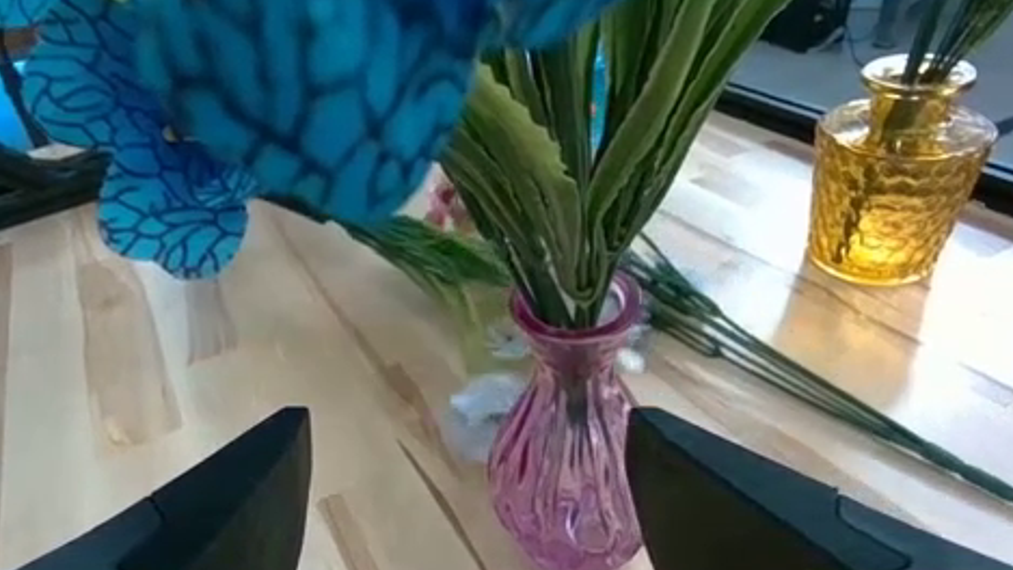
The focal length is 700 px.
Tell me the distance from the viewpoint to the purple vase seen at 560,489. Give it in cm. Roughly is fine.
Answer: The purple vase seen at 560,489 sits about 22 cm away.
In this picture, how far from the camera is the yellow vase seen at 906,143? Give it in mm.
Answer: The depth is 321 mm.
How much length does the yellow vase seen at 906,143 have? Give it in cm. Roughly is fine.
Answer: That's around 10 cm.
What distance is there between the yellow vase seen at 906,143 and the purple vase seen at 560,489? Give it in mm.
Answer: It's about 249 mm.
